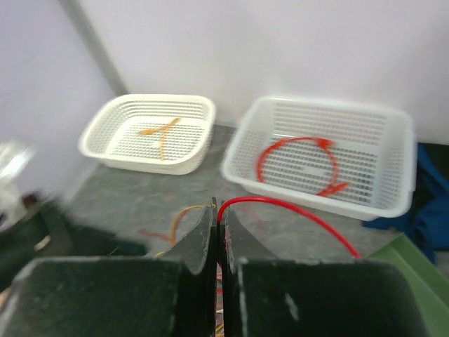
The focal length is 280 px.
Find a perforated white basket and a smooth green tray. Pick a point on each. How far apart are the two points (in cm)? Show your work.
Perforated white basket: pixel (373, 149), depth ≈ 64.2 cm
Smooth green tray: pixel (429, 286), depth ≈ 47.0 cm
Gap in the image plane ≈ 24.9 cm
Depth gap = 64.2 − 47.0 = 17.2 cm
Distance = √(gap in the image plane² + depth gap²) = √(24.9² + 17.2²) = 30.3 cm
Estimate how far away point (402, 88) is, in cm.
54.4
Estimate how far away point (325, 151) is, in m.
0.67
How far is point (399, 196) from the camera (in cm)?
47.1
